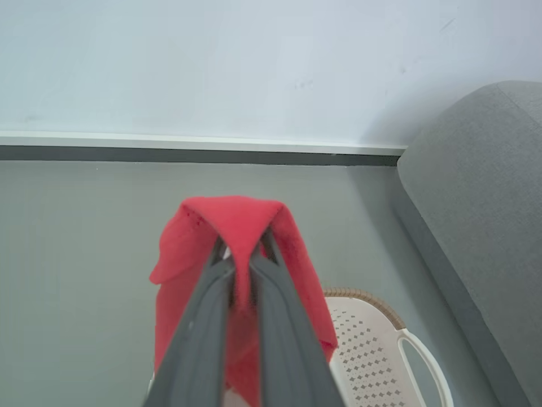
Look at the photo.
Looking at the spot at (x=346, y=171) and the basket at (x=370, y=345), what sits nearer the lens is the basket at (x=370, y=345).
Taking depth into account, the spot at (x=346, y=171) and the basket at (x=370, y=345) are 42.9 centimetres apart.
The z-distance from the camera to the seat at (x=511, y=198) is 39.5 centimetres.
